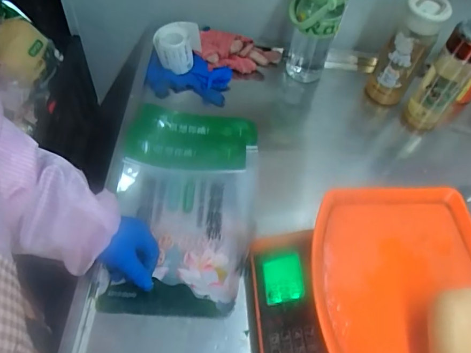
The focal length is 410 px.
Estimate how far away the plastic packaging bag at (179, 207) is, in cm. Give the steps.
Edges: (200, 114), (166, 315)
Actual span ≈ 32.1 cm
Apparent span = √((200 − 166)² + (315 − 114)²) = 204 px
Depth = focal length × actual span ÷ apparent span = 410 × 32.1 ÷ 204 = 64.5 cm
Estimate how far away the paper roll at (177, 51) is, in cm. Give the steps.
Edges: (177, 21), (177, 74)
Actual span ≈ 10.1 cm
Apparent span = 74 − 21 = 53 px
Depth = focal length × actual span ÷ apparent span = 410 × 10.1 ÷ 53 = 78.1 cm
